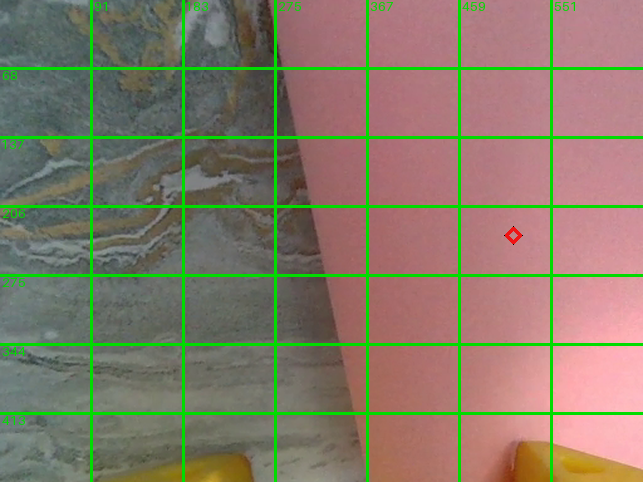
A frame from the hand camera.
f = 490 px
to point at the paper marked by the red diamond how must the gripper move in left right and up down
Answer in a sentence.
It needs 25 millimeters to the right and 41 millimeters up.

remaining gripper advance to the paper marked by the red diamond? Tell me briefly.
About 17 millimeters along the axis.

